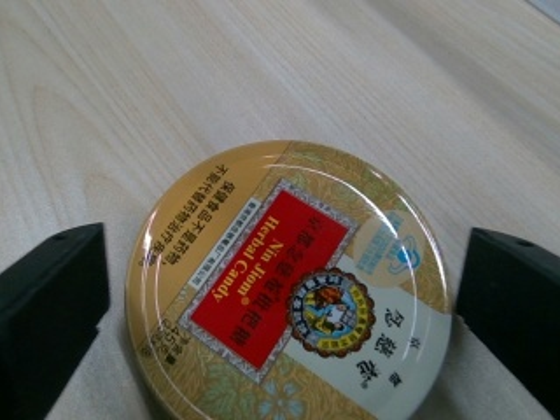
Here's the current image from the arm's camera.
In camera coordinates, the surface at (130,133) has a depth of 12.1 cm.
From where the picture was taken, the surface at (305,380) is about 7.6 cm away.
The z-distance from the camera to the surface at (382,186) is 9.2 cm.
